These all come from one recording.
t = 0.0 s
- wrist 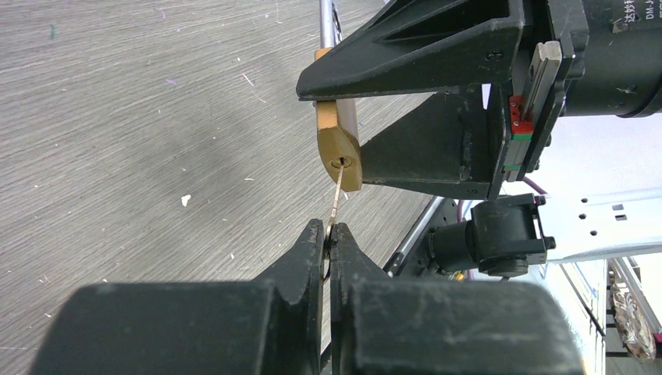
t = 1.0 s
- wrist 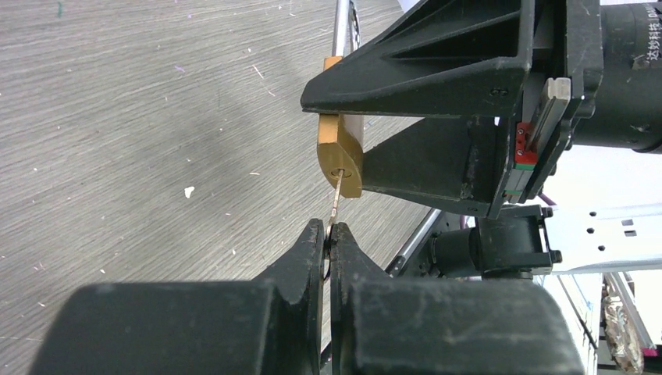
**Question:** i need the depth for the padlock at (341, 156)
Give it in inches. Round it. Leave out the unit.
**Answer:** 6

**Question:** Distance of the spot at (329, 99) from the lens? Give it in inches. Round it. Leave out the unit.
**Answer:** 5

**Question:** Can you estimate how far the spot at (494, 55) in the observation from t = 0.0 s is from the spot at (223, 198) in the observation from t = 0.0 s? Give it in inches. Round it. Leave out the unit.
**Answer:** 10

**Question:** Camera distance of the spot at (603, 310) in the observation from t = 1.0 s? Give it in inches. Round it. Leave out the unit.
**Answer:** 63

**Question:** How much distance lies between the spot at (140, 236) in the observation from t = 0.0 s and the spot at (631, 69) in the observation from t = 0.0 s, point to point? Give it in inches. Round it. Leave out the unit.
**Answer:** 12

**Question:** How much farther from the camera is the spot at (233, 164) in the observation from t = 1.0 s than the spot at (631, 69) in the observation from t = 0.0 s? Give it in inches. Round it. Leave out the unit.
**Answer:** 7

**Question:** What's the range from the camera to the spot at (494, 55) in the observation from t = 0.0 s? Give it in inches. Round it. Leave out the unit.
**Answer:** 4

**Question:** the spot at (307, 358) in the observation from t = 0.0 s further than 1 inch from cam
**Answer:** Yes.

